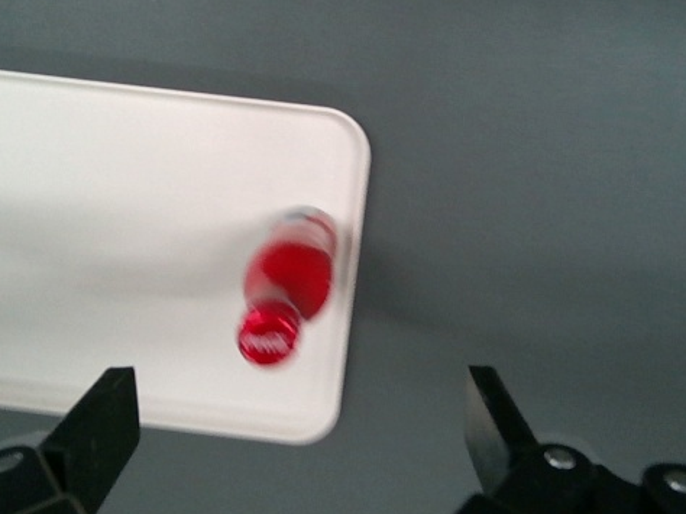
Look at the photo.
Query: In the approach direction, what's the distance between the fingertips and the bottle?
Result: Approx. 0.150 meters.
Query: With a tolerance of 0.03 meters, is the gripper pointed at the bottle?
Result: Yep.
